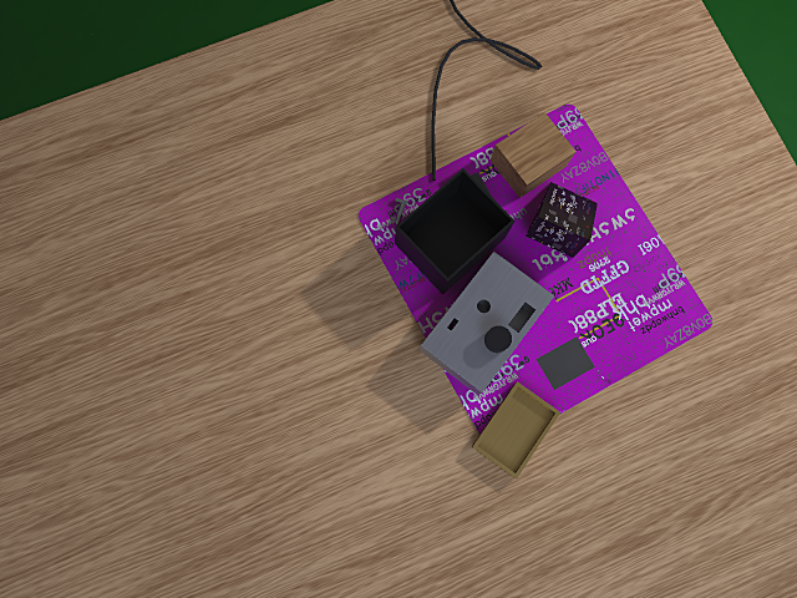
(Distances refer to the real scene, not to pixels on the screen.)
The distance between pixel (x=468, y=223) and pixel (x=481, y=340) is 16.2 centimetres.
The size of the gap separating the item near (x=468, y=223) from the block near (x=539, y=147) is 5.2 centimetres.
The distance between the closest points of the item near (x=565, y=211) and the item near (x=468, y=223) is 2.7 centimetres.
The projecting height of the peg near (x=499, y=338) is 1.7 centimetres.
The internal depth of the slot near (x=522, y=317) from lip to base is 2.9 centimetres.
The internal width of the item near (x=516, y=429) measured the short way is 5.4 centimetres.
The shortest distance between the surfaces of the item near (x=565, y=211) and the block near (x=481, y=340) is 5.4 centimetres.
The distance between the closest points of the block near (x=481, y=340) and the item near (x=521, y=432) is 2.7 centimetres.
